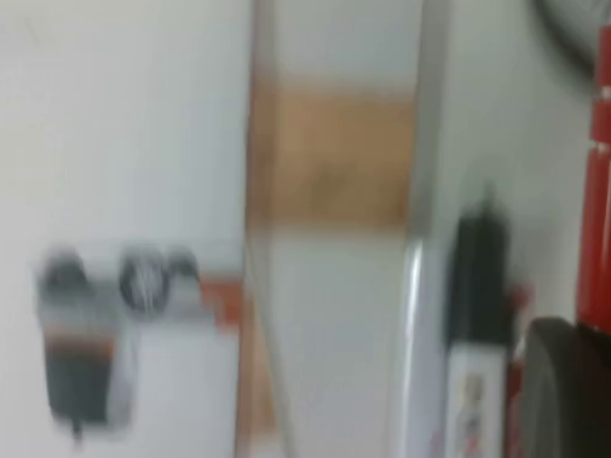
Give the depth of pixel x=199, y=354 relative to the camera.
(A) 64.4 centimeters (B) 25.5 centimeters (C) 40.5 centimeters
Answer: B
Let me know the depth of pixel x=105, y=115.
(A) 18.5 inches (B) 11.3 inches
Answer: B
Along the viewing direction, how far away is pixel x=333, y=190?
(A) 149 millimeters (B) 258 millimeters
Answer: B
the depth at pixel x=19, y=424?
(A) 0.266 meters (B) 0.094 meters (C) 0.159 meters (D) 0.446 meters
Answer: A
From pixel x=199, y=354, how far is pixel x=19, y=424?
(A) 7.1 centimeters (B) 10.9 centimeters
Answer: A
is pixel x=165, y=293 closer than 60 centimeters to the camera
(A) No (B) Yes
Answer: B
